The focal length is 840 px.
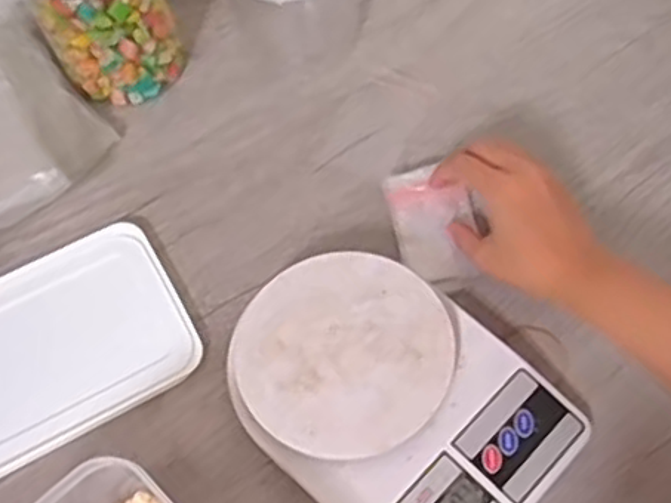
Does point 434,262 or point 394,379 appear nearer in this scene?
point 394,379

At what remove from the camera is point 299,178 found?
0.634 metres

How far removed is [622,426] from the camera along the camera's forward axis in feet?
1.659

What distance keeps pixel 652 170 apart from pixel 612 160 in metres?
0.030

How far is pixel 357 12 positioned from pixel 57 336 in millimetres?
345

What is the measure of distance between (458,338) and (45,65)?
0.369 meters

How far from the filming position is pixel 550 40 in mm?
666

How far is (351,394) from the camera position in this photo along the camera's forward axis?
0.504 meters

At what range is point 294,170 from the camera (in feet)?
2.093

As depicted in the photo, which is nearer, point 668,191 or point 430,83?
point 668,191

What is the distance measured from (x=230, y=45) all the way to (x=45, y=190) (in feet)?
0.657

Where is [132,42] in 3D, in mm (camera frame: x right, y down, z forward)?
(-141, -147, 621)

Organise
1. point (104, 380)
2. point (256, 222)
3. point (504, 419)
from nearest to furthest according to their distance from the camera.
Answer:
point (504, 419)
point (104, 380)
point (256, 222)

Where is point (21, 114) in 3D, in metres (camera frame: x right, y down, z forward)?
(-0.219, -0.095, 0.622)

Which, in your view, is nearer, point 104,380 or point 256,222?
point 104,380

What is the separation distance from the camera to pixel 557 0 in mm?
685

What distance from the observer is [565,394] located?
528mm

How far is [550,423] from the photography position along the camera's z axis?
0.504 metres

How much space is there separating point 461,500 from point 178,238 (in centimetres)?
27.2

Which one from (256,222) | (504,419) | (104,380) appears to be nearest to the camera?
(504,419)

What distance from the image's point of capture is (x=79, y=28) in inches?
23.58

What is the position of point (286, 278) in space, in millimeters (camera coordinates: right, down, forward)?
(-30, 18, 538)

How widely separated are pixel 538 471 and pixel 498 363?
7.0 centimetres
